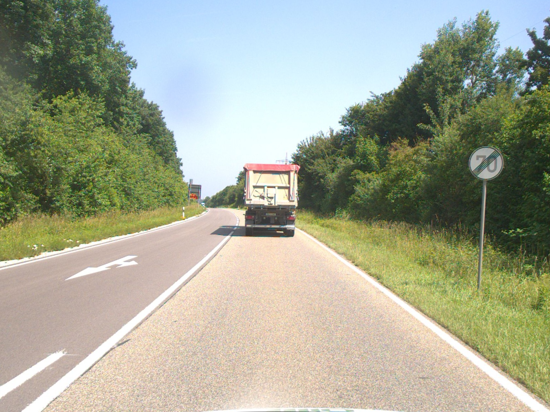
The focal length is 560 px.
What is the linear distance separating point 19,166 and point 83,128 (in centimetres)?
1717

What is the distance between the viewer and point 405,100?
50.5 meters

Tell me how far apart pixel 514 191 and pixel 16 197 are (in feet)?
67.7

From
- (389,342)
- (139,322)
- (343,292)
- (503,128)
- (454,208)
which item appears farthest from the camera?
(454,208)

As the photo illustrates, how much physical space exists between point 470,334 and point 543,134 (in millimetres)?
9836

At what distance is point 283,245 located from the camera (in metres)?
21.8

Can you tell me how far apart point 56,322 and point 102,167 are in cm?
3329

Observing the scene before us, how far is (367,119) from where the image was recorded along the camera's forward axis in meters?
60.4

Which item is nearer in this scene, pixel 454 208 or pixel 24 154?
pixel 454 208

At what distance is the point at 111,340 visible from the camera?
20.4 feet

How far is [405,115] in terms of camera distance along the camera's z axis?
156 feet

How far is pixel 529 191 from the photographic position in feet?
54.1

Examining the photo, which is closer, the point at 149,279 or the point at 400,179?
the point at 149,279

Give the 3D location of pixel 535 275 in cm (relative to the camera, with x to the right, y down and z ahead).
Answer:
(500, 128, 1060)

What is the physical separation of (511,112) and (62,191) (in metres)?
22.7

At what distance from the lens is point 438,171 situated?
23.9 m

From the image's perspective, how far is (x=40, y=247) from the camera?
666 inches

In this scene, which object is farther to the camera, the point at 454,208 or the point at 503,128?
the point at 454,208

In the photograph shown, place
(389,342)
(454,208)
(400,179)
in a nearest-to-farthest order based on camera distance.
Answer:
(389,342), (454,208), (400,179)

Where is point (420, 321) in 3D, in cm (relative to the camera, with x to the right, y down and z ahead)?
(197, 149, 749)

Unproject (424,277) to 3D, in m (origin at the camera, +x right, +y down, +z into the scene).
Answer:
(3.09, 1.40, 11.41)

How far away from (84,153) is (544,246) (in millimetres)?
29310

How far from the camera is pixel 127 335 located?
6454 mm
